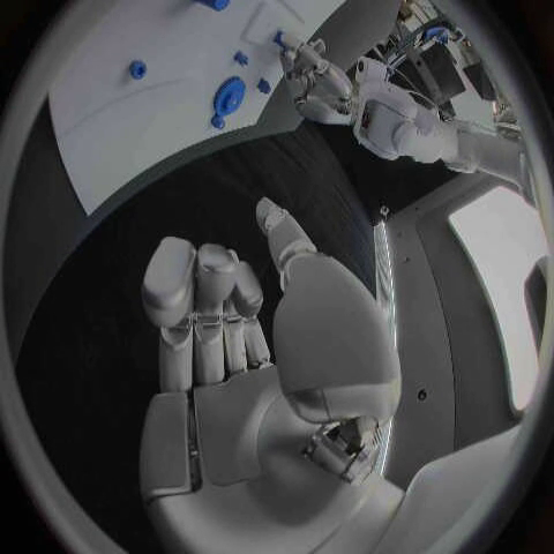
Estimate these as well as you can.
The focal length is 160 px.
Input: What's the distance to the spot at (229, 109) from the camera position?
(1) 19 centimetres (2) 13 centimetres (3) 27 centimetres
Output: (1) 19 centimetres
Input: What is the distance between the camera and the spot at (289, 165)?
(1) 444 centimetres (2) 289 centimetres (3) 122 centimetres (4) 188 centimetres
Output: (3) 122 centimetres
Input: Tell me the distance from the viewpoint to the spot at (332, 176).
(1) 104 centimetres (2) 306 centimetres (3) 178 centimetres
Output: (3) 178 centimetres
Input: Taking the spot at (350, 255) as the closer one, how much farther is the spot at (381, 242)?
(1) 54 centimetres (2) 39 centimetres
Output: (1) 54 centimetres
Input: Need depth of the spot at (392, 227) from the camera.
(1) 103 centimetres (2) 203 centimetres
Output: (2) 203 centimetres
Input: The spot at (331, 211) is less than 300 centimetres from camera, true?
(1) Yes (2) No
Output: (1) Yes
Input: What's the as-the-crow-flies distance from the spot at (392, 227) to the spot at (289, 165)?
(1) 198 centimetres (2) 443 centimetres (3) 296 centimetres
Output: (1) 198 centimetres
